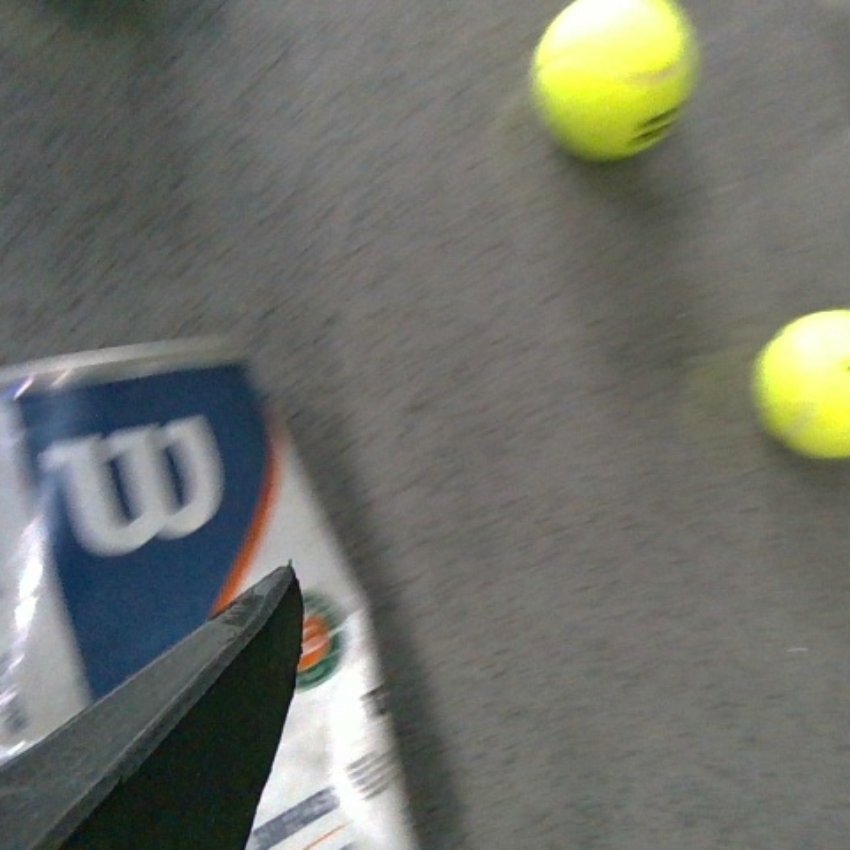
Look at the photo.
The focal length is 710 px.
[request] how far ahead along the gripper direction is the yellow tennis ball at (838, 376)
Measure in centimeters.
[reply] 20.5
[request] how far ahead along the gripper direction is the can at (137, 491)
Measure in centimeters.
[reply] 7.9
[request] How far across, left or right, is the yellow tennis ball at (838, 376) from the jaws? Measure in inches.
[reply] right: 5.0
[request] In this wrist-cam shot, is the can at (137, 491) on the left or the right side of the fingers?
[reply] left
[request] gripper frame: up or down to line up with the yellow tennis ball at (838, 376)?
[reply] down
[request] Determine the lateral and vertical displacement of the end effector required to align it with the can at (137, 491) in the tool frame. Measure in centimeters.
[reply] left: 11.4, down: 3.8
